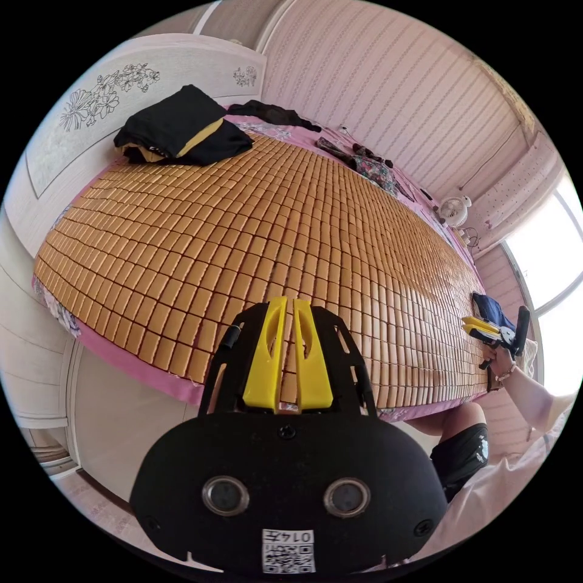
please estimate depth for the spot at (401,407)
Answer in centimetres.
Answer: I'd say 24.4 cm.
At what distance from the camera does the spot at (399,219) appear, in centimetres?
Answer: About 55.2 cm.
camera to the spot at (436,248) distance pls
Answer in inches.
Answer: About 24.0 in.
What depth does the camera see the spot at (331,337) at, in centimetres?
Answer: Approximately 8.9 cm.
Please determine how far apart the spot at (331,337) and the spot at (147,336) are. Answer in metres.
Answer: 0.221 m or so.
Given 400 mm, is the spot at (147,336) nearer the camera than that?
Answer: yes
